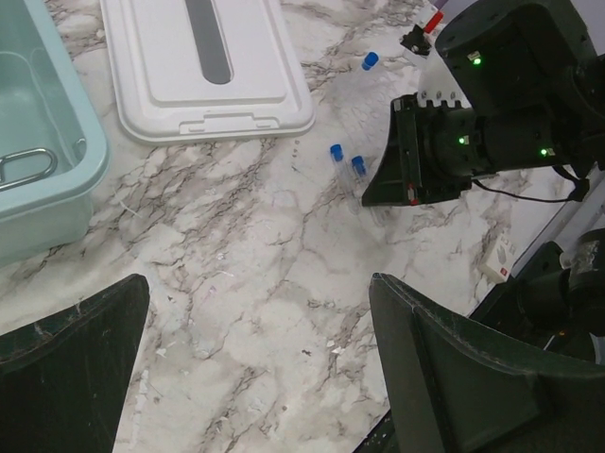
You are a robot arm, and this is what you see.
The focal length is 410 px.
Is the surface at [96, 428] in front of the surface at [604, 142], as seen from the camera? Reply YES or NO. YES
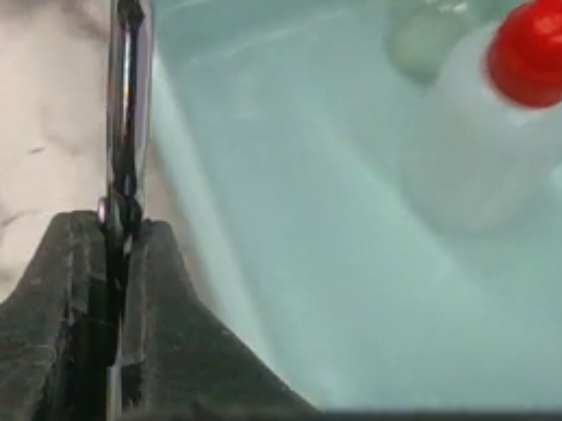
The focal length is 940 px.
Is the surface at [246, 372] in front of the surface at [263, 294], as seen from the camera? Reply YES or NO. YES
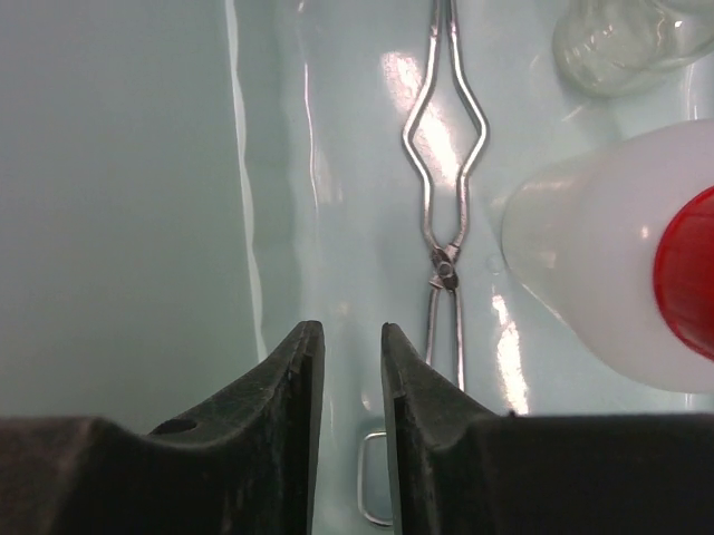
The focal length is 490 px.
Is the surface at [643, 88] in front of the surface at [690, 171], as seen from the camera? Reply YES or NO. NO
